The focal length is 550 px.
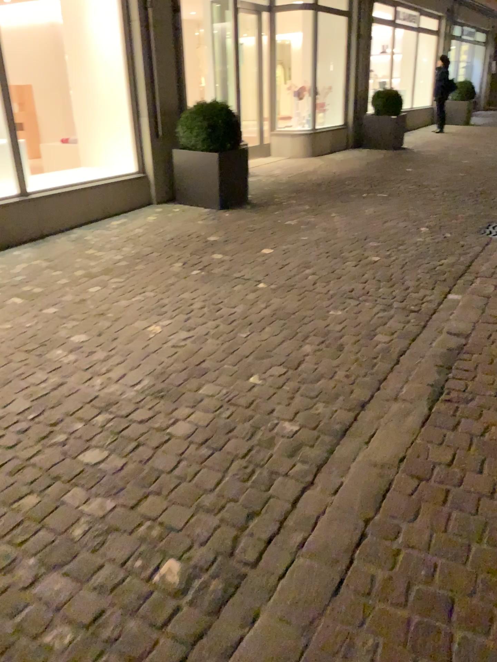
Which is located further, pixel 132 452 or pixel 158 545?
pixel 132 452

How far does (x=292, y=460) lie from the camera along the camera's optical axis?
82.8 inches

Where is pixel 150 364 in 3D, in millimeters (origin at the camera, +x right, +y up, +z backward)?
(-494, -208, -2799)

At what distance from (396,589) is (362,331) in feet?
5.78

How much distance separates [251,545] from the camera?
1.72m

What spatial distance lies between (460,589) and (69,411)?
1671 mm

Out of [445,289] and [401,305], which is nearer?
[401,305]

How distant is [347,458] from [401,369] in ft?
2.53

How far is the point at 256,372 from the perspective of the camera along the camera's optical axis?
2719 mm

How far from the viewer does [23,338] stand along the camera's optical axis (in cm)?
309

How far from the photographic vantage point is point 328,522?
1.80 meters

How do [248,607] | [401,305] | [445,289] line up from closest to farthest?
[248,607], [401,305], [445,289]

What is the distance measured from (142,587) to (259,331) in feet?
5.79

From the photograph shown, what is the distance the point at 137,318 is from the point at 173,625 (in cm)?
209

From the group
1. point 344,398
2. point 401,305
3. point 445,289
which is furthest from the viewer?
point 445,289

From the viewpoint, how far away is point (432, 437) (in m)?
2.20

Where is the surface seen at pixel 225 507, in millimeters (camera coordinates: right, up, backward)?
(-76, -625, -1879)

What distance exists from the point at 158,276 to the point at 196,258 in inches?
19.2

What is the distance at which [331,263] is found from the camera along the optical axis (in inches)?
167

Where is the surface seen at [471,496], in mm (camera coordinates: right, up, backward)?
(755, -584, -1859)

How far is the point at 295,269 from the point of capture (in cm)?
414

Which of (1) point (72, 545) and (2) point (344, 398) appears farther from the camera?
(2) point (344, 398)

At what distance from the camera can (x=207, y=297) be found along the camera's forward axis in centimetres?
363
